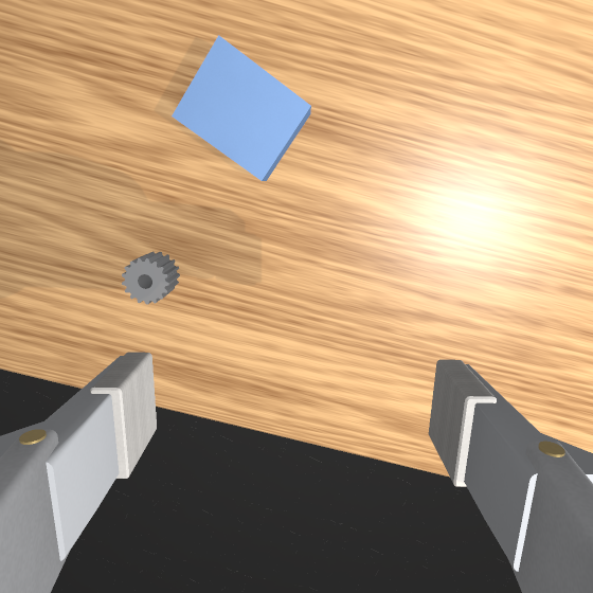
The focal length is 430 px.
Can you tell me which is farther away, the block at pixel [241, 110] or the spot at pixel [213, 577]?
the spot at pixel [213, 577]
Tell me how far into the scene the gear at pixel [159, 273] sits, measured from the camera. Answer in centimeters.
~24.5 centimeters
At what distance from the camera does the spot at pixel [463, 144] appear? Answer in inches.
~9.7 inches
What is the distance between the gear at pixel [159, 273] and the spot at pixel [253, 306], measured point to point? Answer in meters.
~0.061 meters
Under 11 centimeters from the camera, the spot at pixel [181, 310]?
no
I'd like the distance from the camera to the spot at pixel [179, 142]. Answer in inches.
~9.8 inches
